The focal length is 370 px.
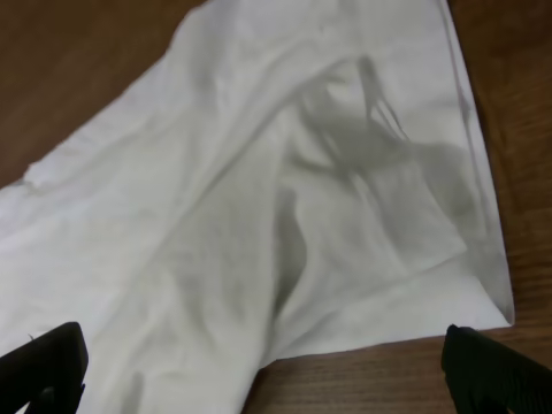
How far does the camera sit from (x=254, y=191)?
20.0 centimetres

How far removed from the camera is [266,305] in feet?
0.564

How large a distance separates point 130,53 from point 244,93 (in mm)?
95

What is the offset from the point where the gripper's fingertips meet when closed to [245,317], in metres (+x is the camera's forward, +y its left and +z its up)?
(0.085, 0.014, -0.019)

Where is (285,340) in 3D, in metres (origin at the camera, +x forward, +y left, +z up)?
(0.183, -0.005, -0.066)

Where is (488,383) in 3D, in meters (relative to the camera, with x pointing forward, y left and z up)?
(0.078, -0.044, -0.037)

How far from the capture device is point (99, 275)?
0.275 m

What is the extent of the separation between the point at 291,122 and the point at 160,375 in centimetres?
17.6

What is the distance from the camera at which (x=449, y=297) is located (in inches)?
6.27

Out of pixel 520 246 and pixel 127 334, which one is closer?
pixel 520 246

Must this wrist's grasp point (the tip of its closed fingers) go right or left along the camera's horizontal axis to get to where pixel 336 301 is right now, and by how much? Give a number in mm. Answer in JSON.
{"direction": "right", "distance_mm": 28}

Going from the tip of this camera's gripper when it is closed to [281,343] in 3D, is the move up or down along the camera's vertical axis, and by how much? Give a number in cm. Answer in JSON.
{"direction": "down", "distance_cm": 3.2}

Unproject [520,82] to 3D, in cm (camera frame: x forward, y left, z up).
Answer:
(14.1, -9.3, 4.7)

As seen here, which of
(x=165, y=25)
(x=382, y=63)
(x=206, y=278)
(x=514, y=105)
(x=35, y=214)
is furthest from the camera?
(x=35, y=214)

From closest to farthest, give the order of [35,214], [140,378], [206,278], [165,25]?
1. [206,278]
2. [165,25]
3. [140,378]
4. [35,214]

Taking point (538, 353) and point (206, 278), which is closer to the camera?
point (538, 353)

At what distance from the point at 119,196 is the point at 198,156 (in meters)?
0.075

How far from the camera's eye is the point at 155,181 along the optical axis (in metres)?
0.239

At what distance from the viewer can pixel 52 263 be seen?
303 millimetres

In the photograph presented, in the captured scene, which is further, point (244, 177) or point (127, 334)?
point (127, 334)

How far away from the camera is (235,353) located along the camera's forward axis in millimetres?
186

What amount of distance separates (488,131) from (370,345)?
0.108 metres

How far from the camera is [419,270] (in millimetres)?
154

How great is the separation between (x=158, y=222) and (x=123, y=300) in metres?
0.068

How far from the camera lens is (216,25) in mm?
207

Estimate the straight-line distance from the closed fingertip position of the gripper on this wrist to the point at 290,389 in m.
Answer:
0.124

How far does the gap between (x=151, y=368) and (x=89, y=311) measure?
0.261ft
